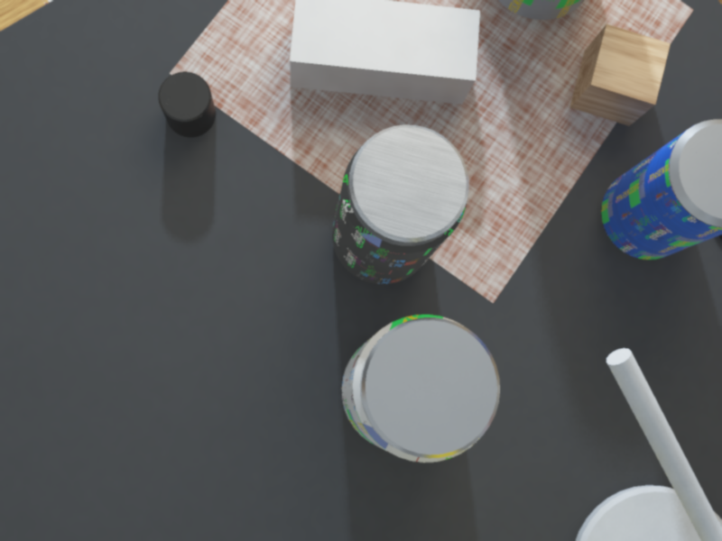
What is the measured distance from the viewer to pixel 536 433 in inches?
23.49

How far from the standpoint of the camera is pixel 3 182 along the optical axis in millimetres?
594

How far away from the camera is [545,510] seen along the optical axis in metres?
0.59

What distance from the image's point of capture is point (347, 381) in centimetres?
52.5

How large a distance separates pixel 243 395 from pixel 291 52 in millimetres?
232

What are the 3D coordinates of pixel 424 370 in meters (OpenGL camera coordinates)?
(0.034, -0.053, -0.460)

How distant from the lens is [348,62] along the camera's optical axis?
577mm

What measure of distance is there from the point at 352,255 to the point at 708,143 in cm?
22.2

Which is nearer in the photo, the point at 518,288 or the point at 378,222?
the point at 378,222

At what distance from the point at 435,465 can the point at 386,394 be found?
152mm

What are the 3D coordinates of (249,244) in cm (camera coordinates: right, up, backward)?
(-7.8, 1.8, -60.1)

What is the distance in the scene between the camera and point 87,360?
581 mm

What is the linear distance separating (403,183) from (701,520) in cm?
22.6

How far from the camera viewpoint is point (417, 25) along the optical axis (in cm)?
58.4

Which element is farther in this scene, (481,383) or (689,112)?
(689,112)

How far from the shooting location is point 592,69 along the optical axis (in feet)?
1.96
